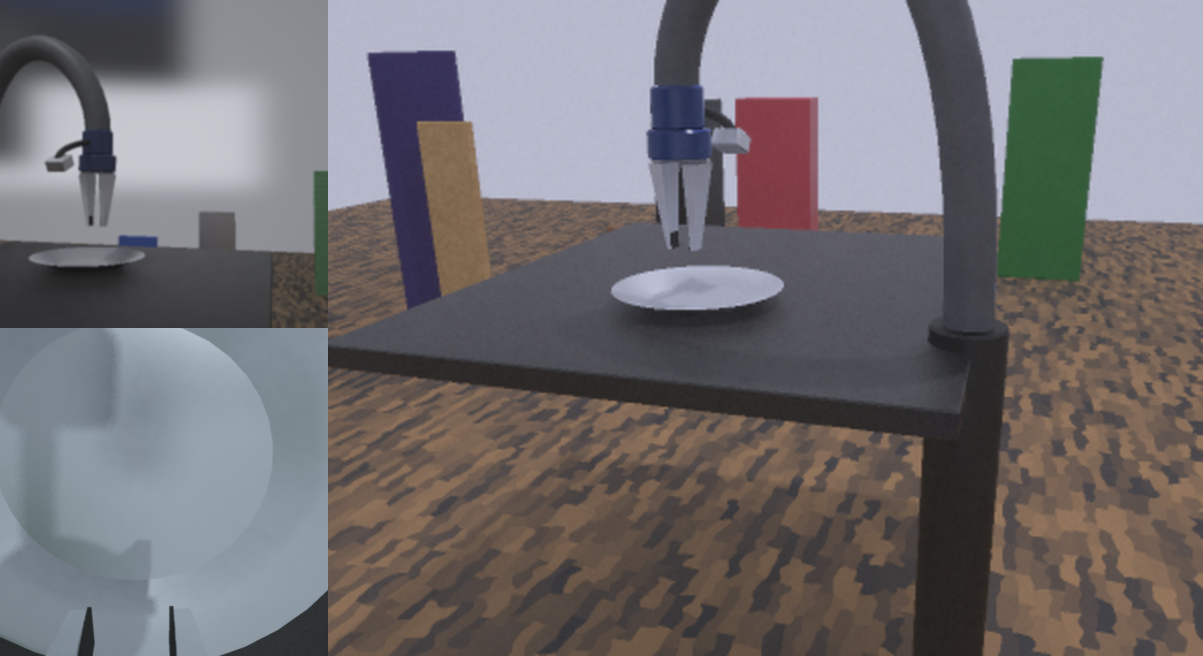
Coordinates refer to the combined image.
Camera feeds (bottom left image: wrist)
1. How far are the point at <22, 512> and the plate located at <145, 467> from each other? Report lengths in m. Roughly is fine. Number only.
0.07
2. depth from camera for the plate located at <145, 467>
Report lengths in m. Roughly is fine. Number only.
0.21
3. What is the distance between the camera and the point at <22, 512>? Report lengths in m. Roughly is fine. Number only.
0.21
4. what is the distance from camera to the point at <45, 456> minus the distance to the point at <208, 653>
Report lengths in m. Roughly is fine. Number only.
-0.04
